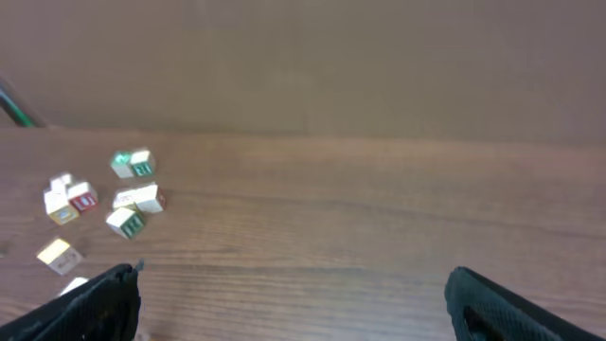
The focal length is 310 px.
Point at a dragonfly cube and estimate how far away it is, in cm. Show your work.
Pixel: (60, 256)
Endpoints: (48, 245), (71, 268)
Span in the image = √((71 − 48)² + (268 − 245)²) = 33 px
Physical span ≈ 4.3 cm
Depth = focal length × physical span / span in the image = 310 × 4.3 / 33 = 40.4 cm
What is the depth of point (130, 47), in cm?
55.8
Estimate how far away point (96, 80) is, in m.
0.65
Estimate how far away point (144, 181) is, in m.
0.53
